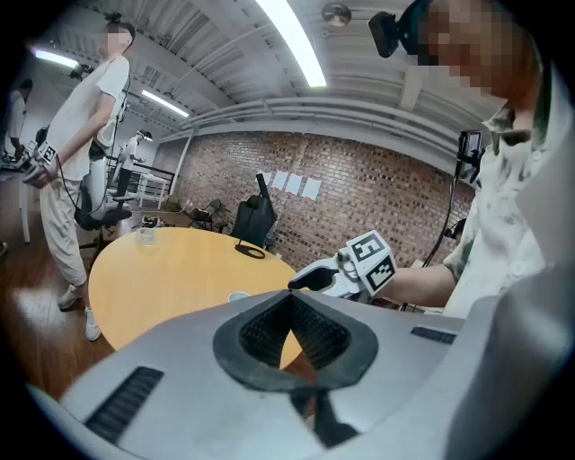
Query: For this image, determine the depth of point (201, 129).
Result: roughly 312.7cm
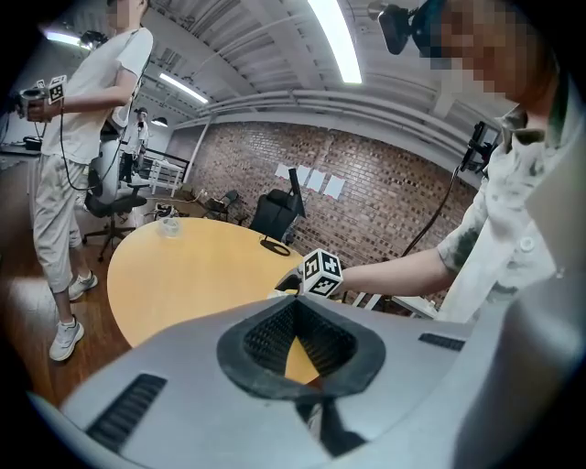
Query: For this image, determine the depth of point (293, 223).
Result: roughly 207.8cm
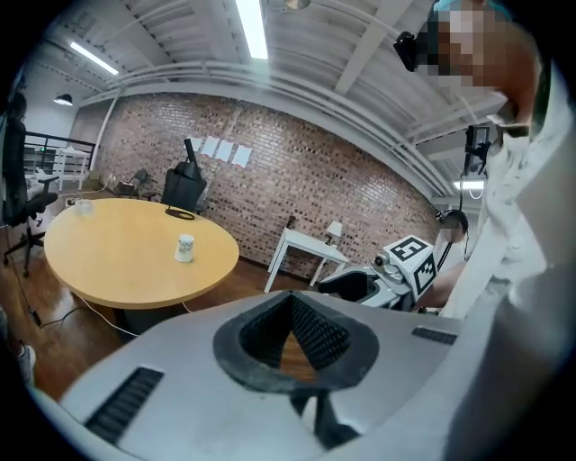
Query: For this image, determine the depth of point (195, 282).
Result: roughly 37.6cm
